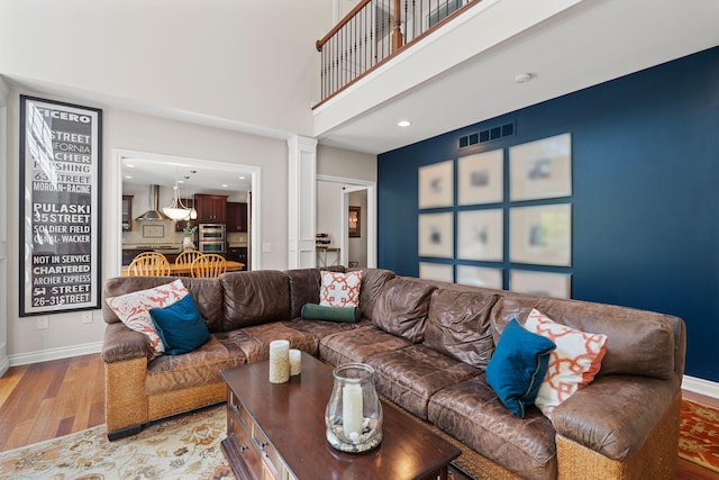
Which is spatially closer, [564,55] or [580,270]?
[564,55]

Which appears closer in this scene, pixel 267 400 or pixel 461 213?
pixel 267 400

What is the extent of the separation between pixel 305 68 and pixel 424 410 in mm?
4485

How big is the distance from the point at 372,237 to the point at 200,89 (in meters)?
3.39

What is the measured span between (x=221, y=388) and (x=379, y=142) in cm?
395

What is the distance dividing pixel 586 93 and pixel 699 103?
85 cm

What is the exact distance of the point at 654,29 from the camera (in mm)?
2311

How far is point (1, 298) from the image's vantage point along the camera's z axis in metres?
3.01

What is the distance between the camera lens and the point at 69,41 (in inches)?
122

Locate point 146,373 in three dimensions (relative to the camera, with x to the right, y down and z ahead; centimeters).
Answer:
(-136, 85, 207)

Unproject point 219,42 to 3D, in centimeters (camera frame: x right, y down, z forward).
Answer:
(-167, -236, 386)

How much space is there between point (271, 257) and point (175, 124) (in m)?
2.05

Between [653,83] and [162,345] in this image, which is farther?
[653,83]

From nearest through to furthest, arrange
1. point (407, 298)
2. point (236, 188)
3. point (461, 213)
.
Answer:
1. point (407, 298)
2. point (461, 213)
3. point (236, 188)

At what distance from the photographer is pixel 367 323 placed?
10.2ft

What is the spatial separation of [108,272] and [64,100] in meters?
1.82

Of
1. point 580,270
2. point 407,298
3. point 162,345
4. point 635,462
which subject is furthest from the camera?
point 580,270

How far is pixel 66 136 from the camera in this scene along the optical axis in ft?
10.9

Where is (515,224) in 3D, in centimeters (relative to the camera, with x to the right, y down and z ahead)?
(184, -19, 384)

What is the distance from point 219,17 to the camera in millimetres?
3842

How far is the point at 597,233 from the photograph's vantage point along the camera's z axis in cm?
320

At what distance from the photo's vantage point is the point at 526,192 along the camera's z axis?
3.73 metres

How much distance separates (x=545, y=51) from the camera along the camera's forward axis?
8.33 feet
